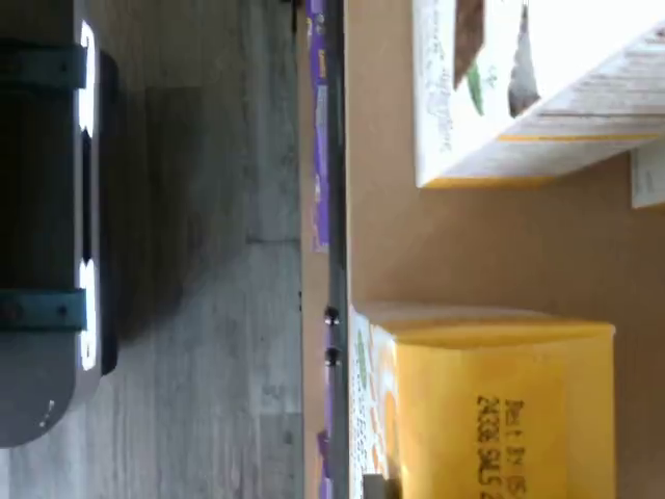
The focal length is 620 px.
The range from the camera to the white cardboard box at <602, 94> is 13 cm.
